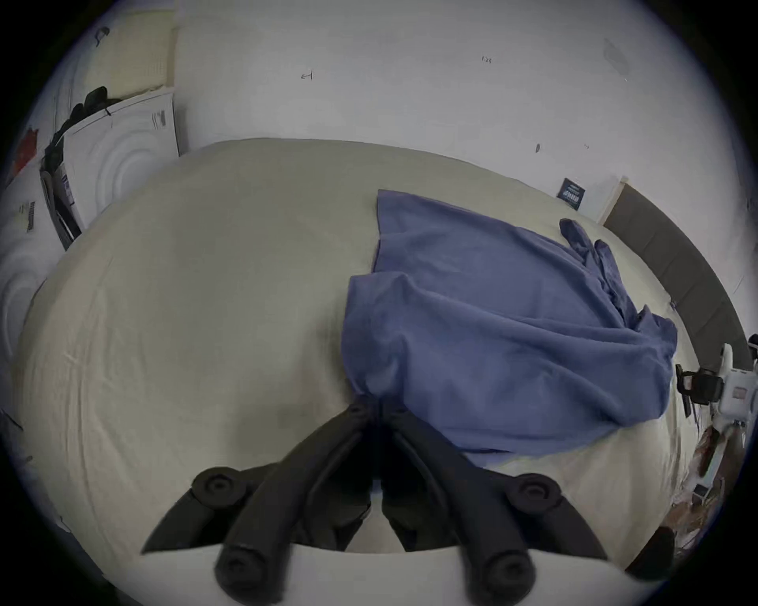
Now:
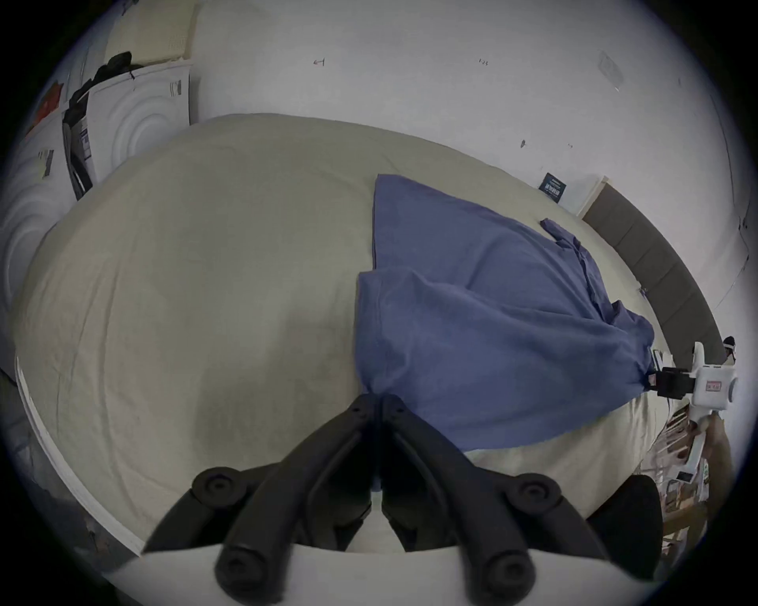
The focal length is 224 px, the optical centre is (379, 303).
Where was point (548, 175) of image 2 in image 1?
[567, 181]
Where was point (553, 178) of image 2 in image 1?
[571, 184]
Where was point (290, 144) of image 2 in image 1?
[266, 181]
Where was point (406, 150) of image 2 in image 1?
[409, 172]
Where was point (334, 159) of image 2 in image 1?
[313, 201]
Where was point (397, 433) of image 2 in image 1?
on the gripper
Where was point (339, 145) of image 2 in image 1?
[325, 176]
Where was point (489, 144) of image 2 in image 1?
[501, 153]
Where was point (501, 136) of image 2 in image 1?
[513, 142]
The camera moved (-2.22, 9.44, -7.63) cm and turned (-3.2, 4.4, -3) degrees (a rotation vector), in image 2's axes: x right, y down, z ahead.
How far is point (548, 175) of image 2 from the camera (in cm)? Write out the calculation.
Same point in image 1: (567, 181)
Lens distortion: too large to triangulate
Estimated depth ≈ 84.1 cm
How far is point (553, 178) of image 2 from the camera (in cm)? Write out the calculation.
Same point in image 1: (571, 184)
Lens distortion: too large to triangulate
Estimated depth ≈ 84.7 cm
